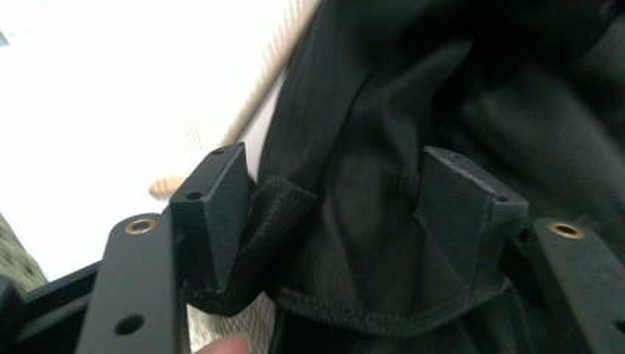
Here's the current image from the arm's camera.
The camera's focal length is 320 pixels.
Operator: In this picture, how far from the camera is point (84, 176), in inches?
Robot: 8.7 in
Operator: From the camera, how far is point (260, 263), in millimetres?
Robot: 117 mm
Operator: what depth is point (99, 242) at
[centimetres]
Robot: 19.5 cm
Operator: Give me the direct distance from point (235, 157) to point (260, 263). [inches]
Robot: 1.6 in
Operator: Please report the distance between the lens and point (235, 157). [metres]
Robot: 0.100 m
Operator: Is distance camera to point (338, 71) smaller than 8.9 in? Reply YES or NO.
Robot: YES
